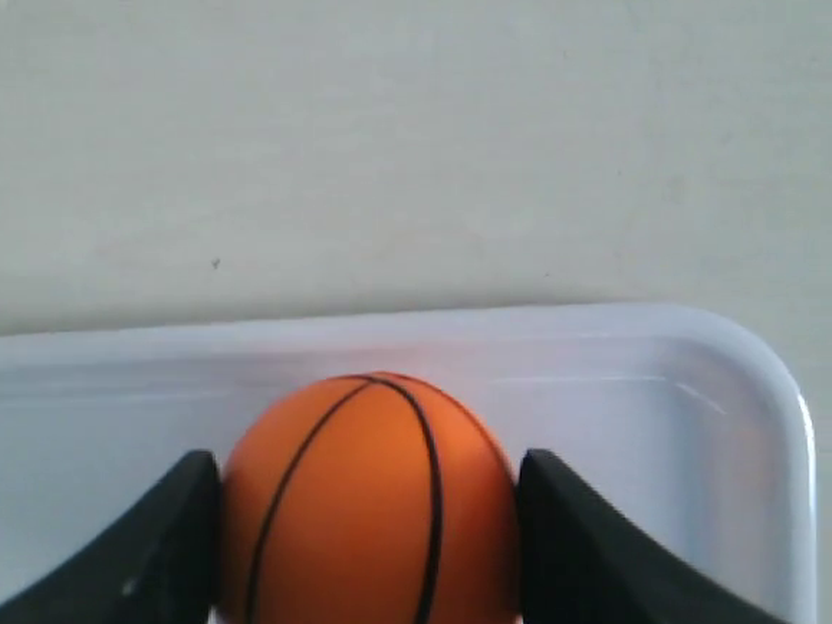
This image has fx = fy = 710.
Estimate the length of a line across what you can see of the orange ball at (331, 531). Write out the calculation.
True span ~ 4.5 cm
Edge pixels: (223, 531), (516, 531)
Span in the image = 516 - 223 = 293 px
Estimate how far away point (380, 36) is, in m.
0.156
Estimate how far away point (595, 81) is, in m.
0.152
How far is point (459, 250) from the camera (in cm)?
15.6
